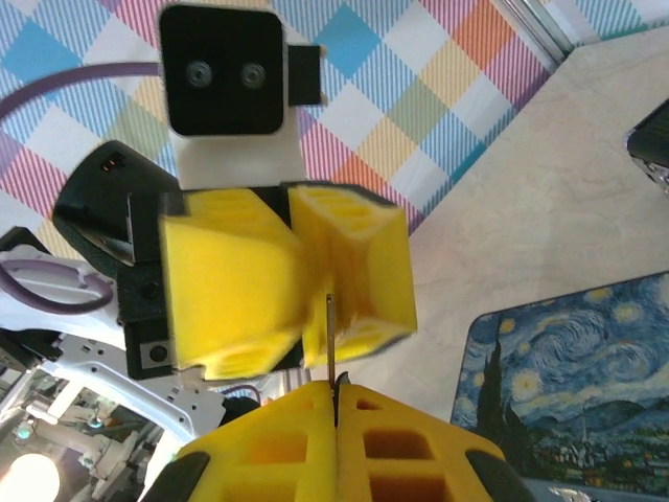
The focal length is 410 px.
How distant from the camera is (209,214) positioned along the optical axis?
9.6 centimetres

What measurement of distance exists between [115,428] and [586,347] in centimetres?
140.1

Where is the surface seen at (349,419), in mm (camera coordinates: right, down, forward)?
(4, 30, 73)

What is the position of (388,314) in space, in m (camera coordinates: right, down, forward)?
(0.012, 0.013, 0.084)

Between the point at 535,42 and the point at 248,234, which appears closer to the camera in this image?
the point at 248,234

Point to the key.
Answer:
(330, 345)

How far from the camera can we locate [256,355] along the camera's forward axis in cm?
8.8

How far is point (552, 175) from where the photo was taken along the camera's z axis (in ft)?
1.70

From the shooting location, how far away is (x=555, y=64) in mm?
753

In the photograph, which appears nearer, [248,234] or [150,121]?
[248,234]

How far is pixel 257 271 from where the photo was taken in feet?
0.25

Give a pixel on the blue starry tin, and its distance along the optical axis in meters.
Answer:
(570, 387), 0.248 meters

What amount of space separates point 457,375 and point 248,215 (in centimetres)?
39.8

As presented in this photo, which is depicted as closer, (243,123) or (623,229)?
(243,123)

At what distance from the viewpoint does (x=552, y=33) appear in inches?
28.36

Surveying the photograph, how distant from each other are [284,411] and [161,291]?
0.09 metres

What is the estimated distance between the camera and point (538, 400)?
260 mm

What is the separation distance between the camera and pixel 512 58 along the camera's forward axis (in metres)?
0.75

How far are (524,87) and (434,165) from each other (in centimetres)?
22.1
